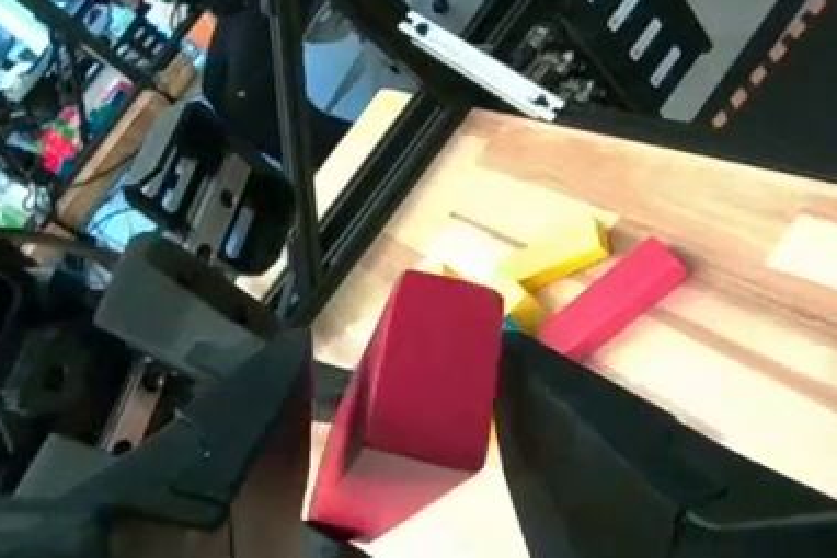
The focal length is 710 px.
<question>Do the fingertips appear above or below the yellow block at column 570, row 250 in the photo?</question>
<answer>below</answer>
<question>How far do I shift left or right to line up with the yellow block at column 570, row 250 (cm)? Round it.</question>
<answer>13 right</answer>
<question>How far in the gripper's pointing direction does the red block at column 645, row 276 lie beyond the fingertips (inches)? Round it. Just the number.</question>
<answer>11</answer>
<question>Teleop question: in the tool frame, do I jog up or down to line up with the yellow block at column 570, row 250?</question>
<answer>down</answer>
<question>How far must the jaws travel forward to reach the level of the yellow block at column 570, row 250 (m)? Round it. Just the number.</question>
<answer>0.32</answer>
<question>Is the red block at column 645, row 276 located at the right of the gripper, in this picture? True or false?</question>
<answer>true</answer>
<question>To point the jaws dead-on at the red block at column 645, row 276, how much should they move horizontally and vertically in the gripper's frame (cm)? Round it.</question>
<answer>16 right; 10 down</answer>
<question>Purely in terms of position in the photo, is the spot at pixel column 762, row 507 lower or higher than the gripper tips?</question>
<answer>lower</answer>
